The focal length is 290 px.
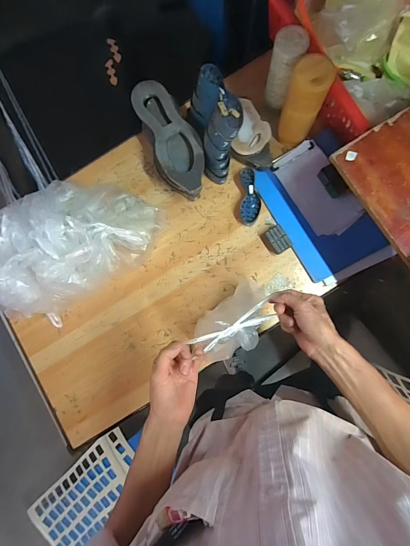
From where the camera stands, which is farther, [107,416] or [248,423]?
[107,416]

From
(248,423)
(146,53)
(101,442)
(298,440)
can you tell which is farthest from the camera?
(146,53)

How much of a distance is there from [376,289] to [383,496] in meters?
1.383

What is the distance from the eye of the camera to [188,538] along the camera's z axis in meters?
0.280

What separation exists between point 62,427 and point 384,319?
1441mm

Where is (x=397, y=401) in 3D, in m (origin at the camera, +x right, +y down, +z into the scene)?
(0.258, 0.172, 0.394)

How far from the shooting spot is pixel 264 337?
153.5cm

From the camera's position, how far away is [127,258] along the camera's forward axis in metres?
0.714

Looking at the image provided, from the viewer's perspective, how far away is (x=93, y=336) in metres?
0.736

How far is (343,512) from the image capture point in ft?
0.885

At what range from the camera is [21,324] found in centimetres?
75.7

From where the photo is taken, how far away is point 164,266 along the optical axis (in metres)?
0.743

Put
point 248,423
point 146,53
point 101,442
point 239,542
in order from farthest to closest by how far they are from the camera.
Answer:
1. point 146,53
2. point 101,442
3. point 248,423
4. point 239,542

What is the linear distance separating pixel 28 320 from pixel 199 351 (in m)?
0.537

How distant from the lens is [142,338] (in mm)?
725

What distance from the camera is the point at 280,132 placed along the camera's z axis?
71.2 cm

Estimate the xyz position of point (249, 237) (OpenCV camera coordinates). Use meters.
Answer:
(0.110, -0.087, 0.729)

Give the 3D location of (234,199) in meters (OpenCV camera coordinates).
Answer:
(0.076, -0.186, 0.742)

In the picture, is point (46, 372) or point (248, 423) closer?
point (248, 423)

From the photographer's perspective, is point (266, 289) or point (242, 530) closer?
point (242, 530)

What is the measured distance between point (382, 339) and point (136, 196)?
1391mm

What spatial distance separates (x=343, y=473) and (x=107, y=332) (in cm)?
57.5

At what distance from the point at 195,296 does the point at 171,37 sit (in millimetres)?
1505
